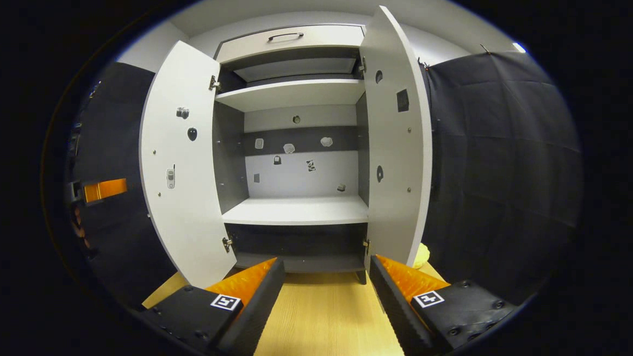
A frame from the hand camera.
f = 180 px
grey double-door shoe cabinet (x, y): (296, 210)
the point at (445, 228) depth value: 31.8 in
